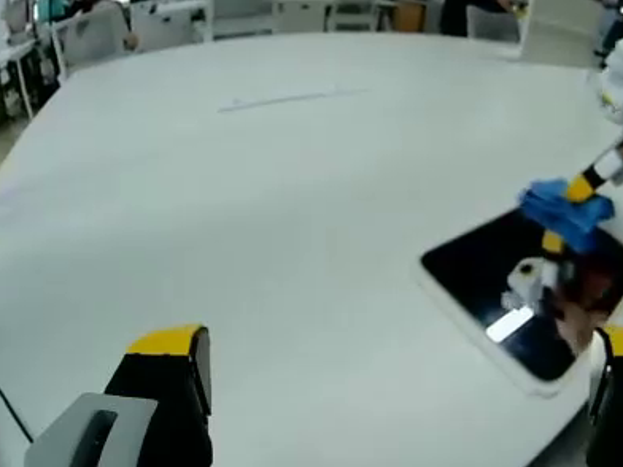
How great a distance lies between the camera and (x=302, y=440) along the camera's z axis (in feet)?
0.60

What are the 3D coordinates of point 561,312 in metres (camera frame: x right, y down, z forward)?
(0.205, 0.077, 0.224)

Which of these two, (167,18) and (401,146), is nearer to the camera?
(401,146)

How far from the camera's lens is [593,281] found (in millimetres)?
240

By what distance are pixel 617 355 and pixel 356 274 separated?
223 millimetres

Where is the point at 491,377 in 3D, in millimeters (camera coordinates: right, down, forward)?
(120, 108, 200)

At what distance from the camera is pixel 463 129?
0.49m

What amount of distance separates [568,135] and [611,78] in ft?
1.18

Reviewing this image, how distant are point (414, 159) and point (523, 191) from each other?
148mm

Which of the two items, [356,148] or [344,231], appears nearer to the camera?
[344,231]

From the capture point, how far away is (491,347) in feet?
0.70

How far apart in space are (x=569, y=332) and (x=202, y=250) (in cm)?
32.5

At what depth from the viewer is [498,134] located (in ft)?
1.57

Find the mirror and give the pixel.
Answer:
(533, 280)

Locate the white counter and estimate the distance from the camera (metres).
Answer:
(231, 189), 0.368 metres

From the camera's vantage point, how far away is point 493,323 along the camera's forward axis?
0.750ft

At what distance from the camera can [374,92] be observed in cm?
60.0

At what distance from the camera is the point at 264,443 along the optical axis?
0.591 feet

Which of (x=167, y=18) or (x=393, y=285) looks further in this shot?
(x=167, y=18)
